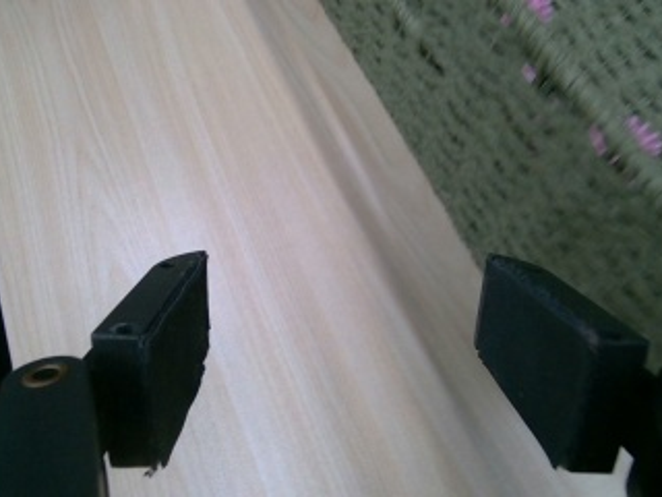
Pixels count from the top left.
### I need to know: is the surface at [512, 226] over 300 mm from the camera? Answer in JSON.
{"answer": false}

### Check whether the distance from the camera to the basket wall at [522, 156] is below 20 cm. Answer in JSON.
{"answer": true}

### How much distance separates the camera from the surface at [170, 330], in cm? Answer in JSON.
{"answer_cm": 7.5}

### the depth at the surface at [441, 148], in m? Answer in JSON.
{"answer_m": 0.207}

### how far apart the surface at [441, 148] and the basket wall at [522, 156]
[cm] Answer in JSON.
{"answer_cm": 5.9}

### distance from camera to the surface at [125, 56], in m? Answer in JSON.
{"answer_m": 0.283}

